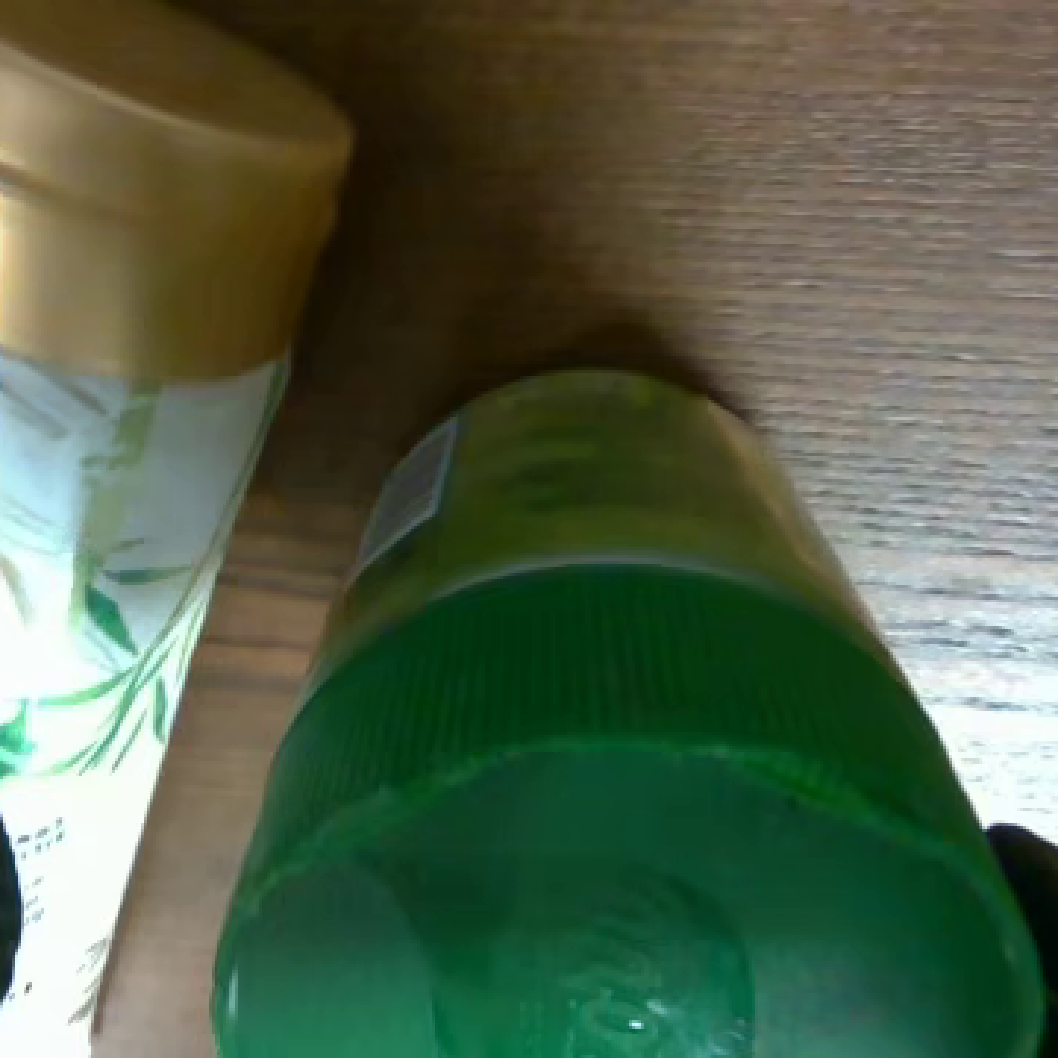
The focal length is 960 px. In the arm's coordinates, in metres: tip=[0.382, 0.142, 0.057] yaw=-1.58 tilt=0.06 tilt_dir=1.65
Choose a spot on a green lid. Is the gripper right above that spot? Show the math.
Green lid: at (621, 847)
Where the gripper would land: (462, 876)
Gap right in the image ≈ 0.013 m
Gap up in the image ≈ 0.021 m
Image right, in the arm's axes = (cos(yaw), sin(yaw)) = (cos(-1.58), sin(-1.58)) = (-0.009, -1.000)
Image up, in the arm's axes = (-sin(yaw), cos(yaw)) = (1.000, -0.009)
Move = gap right × image right + gap up × image up = 0.013 × (-0.009, -1.000) + 0.021 × (1.000, -0.009) = (0.021, -0.013) m
Target = tip + move = (0.382, 0.142) + (0.021, -0.013) = (0.403, 0.129) m
Length of the move = √(0.021² + (-0.013)²) = 0.025 m
Lined up (within 0.02 m)? 0.025 ≥ 0.02, so no
